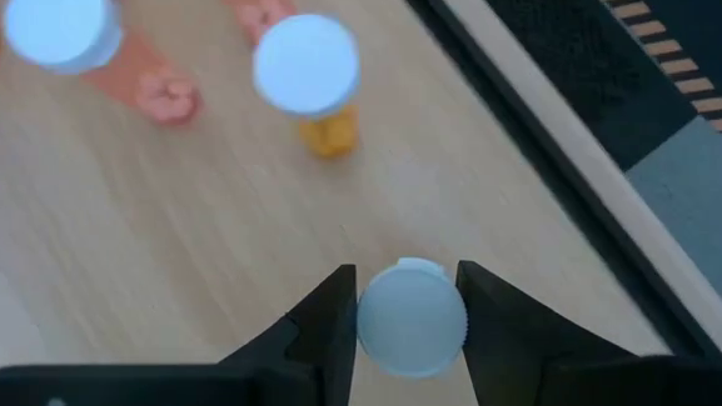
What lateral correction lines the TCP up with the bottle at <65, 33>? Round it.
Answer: 9 cm left
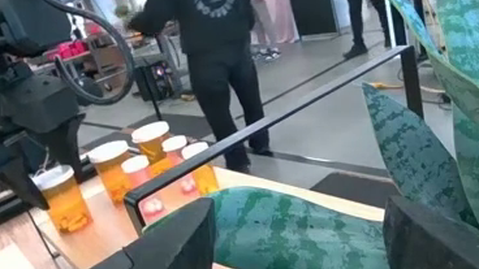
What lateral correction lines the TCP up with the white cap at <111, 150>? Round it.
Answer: 19 cm left
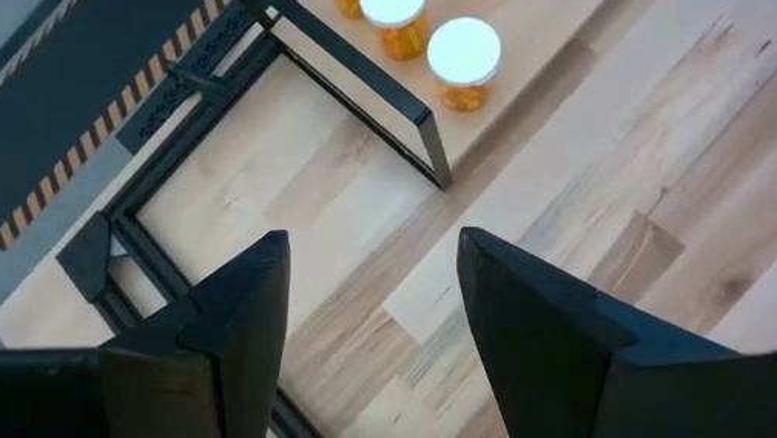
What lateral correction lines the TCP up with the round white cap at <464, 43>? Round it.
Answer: 8 cm right
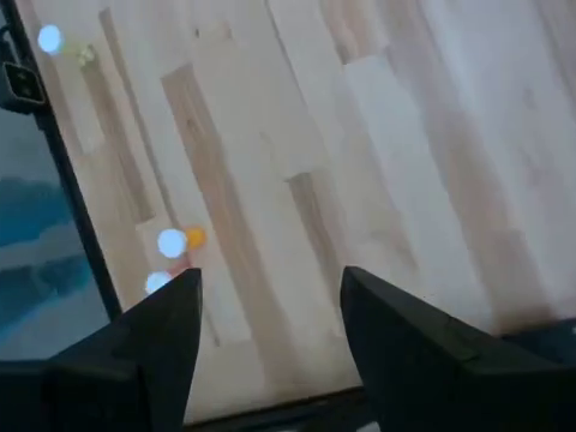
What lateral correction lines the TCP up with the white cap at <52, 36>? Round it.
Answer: 19 cm left
